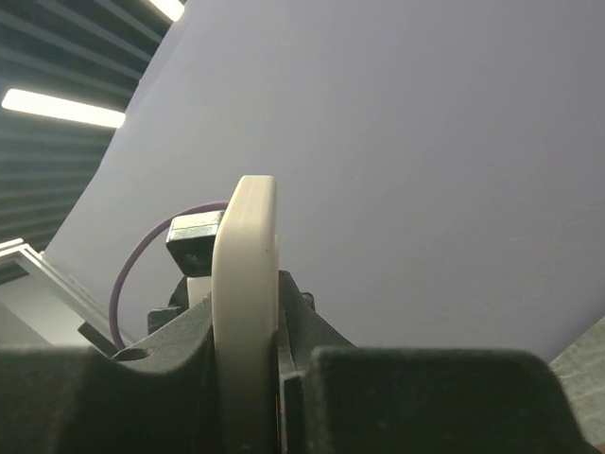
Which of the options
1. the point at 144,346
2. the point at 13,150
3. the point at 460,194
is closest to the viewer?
the point at 144,346

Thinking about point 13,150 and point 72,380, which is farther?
point 13,150

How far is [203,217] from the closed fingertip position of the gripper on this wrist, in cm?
13.7

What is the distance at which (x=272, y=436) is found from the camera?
87 mm

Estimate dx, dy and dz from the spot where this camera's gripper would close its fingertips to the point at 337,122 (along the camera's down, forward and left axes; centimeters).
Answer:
(-20.3, 58.4, -7.6)

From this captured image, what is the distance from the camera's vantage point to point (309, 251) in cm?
78.1

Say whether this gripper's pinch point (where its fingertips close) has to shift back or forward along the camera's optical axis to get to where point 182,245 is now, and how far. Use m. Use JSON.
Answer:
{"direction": "forward", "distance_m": 0.117}

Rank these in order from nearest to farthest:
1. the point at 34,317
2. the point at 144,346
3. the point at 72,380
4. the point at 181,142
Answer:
the point at 72,380
the point at 144,346
the point at 181,142
the point at 34,317

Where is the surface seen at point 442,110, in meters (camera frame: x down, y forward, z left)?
(-0.197, 0.707, -0.235)

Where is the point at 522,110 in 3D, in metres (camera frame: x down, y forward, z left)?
(-0.191, 0.691, -0.358)

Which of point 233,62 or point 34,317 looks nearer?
point 233,62

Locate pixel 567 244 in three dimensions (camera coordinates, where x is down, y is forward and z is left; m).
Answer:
(0.029, 0.719, -0.446)

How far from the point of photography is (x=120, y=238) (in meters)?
0.830

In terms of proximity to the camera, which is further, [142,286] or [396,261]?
[142,286]

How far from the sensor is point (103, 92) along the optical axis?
2.968 metres

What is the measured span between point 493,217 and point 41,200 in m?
3.350

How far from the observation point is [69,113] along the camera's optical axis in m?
2.669

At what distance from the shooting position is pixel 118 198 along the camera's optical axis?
0.815m

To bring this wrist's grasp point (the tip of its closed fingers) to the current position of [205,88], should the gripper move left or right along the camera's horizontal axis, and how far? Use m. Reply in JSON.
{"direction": "left", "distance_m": 0.166}

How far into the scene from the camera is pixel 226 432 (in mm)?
88

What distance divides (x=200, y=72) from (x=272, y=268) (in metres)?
0.744

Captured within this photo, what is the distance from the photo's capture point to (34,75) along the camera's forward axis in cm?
238.8

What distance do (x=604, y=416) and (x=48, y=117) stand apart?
3162 millimetres

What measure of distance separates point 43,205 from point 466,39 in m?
3.376

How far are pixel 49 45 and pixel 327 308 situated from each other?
255.5 centimetres

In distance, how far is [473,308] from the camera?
760mm

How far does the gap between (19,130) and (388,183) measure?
8.924 ft
